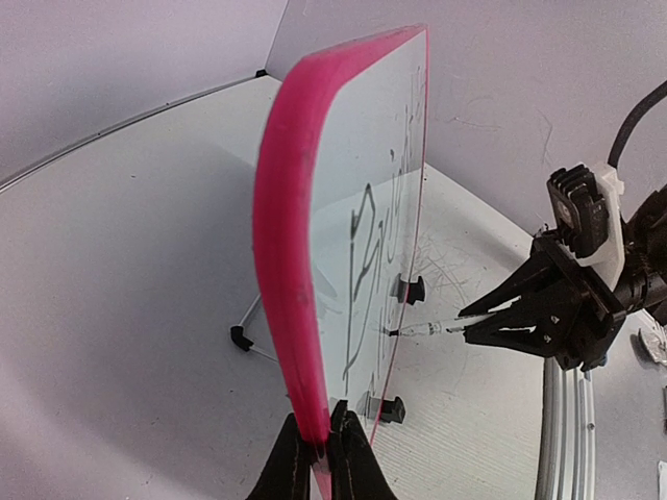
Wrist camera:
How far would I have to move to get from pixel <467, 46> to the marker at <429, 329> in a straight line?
Approximately 0.594 m.

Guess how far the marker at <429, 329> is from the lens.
That's 0.225 m.

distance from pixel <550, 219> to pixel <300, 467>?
Approximately 0.801 m.

